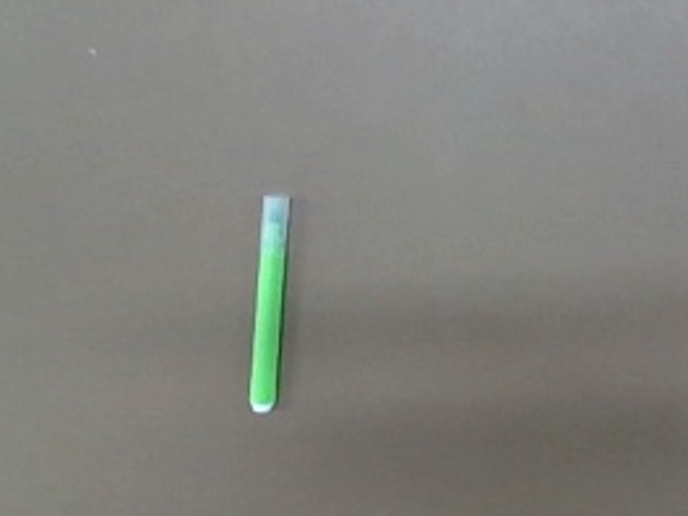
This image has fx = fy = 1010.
Operator: What's the range from the camera to point x=538, y=418? A rough figure will do. Say it as you would aloud.
Robot: sixty centimetres
Operator: Range to point x=540, y=360? A rough figure will do. Say it as you would aloud.
Robot: sixty centimetres
Operator: Could you estimate how far point x=293, y=118 is from the camera? A rough figure will do. Say it as you would aloud.
Robot: sixty centimetres
Operator: Depth estimate for point x=624, y=285, please. A rough figure will do. Say it as you would aloud.
Robot: fifty-eight centimetres
Operator: What's the depth of point x=293, y=337 in this frame? A rough figure will do. Say it as you would aloud.
Robot: sixty-two centimetres
